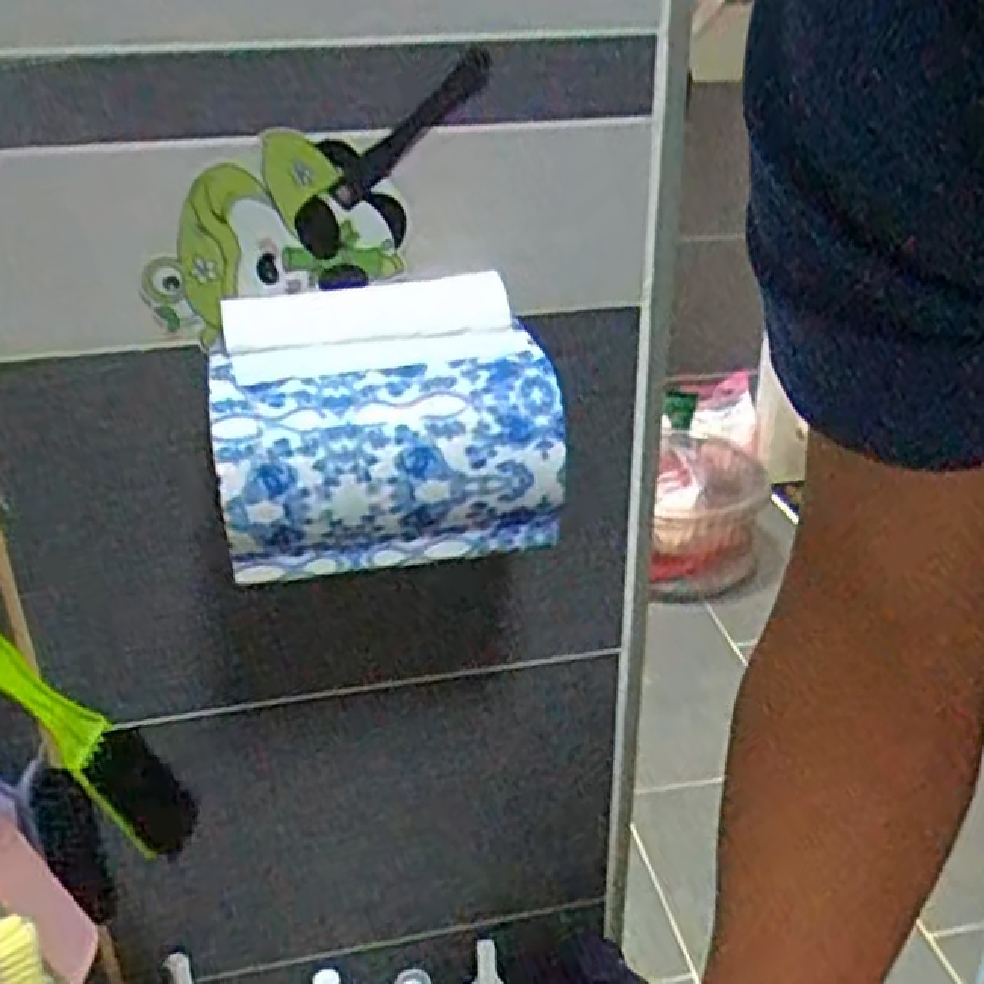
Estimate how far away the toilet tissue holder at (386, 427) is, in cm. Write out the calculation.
Endpoints: (209, 427), (566, 427)
Physical size ≈ 22.1 cm
Size in the image = 566 - 209 = 357 px
Focal length ≈ 1030 px
Depth = focal length · physical size / size in the image = 1030 · 22.1 / 357 = 63.8 cm
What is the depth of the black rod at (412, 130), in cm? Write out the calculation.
Endpoints: (335, 200), (490, 53)
Physical size ≈ 12.8 cm
Size in the image = √((490 - 335)² + (200 - 53)²) = 214 px
Depth = focal length · physical size / size in the image = 1030 · 12.8 / 214 = 61.6 cm
